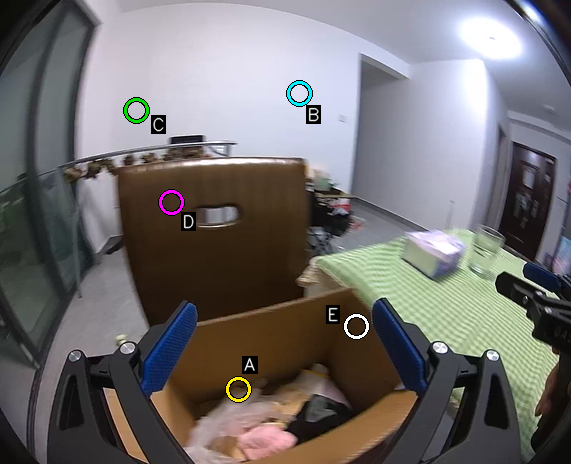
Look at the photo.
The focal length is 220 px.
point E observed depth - 32.2 cm
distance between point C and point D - 204.9 cm
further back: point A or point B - Point B
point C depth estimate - 149.5 cm
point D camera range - 37.3 cm
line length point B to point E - 251.8 cm
